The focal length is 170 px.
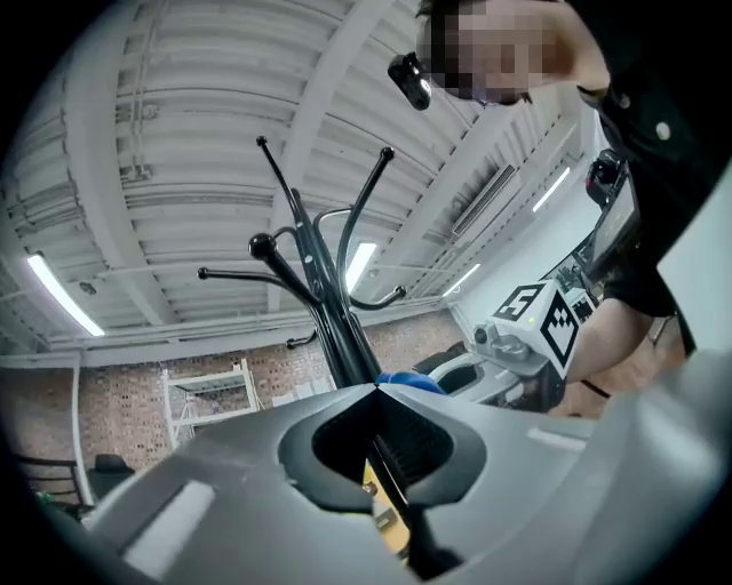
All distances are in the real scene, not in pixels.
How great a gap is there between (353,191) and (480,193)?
84.28 inches

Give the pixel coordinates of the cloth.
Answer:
(410,381)

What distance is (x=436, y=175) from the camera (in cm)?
193.4

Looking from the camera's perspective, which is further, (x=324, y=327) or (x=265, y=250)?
(x=324, y=327)

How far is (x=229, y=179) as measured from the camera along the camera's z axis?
3.432ft

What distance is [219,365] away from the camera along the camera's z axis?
1939mm

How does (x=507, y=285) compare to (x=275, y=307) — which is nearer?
(x=275, y=307)

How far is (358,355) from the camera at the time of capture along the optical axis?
0.608ft

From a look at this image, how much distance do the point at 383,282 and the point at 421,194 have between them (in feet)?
5.081

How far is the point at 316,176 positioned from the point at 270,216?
0.621m

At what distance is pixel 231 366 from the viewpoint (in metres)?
2.031

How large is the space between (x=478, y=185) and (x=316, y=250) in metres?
3.325

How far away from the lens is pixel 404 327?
429.8 cm

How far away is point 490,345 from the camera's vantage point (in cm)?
16.8

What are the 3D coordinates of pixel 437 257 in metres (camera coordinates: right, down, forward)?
(1.412, -0.896, 3.600)

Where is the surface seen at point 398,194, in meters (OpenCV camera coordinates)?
(0.327, -1.330, 2.001)

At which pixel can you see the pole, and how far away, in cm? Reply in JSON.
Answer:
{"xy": [326, 307], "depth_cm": 20.9}

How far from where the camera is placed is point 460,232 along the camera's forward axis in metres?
2.765

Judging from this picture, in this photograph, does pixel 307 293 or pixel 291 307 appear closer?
pixel 307 293
